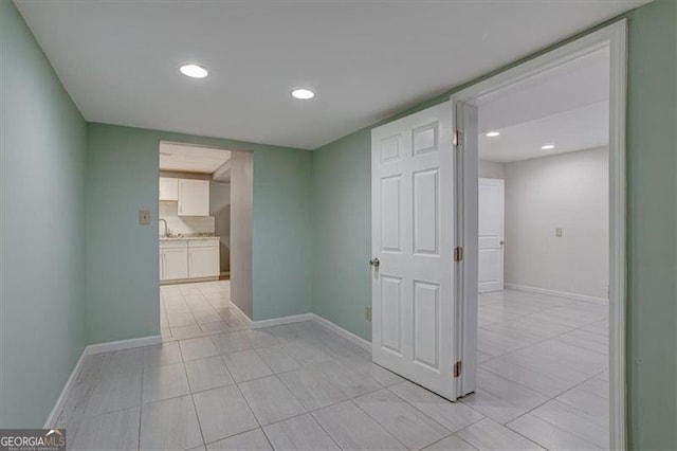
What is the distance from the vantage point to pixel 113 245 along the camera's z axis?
127 inches

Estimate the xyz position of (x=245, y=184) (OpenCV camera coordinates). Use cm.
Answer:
(-118, -52, 415)

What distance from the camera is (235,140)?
3.78 meters

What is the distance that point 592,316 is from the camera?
14.4ft

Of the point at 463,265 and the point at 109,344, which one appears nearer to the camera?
the point at 463,265

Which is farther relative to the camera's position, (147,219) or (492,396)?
(147,219)

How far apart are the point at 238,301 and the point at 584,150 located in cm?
588

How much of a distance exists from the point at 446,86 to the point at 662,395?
6.71 ft

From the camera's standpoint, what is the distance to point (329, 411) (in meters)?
2.18

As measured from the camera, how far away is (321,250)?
412cm

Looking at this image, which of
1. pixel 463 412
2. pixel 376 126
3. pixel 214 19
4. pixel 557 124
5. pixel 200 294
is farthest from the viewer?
pixel 200 294

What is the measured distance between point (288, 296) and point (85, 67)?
299 cm

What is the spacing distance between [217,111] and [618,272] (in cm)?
293

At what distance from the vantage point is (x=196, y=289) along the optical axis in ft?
20.6

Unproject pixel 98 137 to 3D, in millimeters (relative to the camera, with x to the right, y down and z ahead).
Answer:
(-2330, -859, 3172)

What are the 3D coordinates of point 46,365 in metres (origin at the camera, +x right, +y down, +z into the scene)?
(-1.72, 0.82, 1.91)

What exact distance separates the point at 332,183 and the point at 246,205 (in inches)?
44.9

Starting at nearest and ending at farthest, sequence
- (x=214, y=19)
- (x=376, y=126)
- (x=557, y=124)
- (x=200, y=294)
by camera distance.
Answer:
1. (x=214, y=19)
2. (x=376, y=126)
3. (x=557, y=124)
4. (x=200, y=294)

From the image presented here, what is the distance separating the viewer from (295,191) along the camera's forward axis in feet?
13.8

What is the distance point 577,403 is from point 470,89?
230 cm

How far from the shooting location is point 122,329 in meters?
3.26

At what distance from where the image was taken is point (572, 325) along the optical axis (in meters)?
4.00

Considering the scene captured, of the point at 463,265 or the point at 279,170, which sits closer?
the point at 463,265
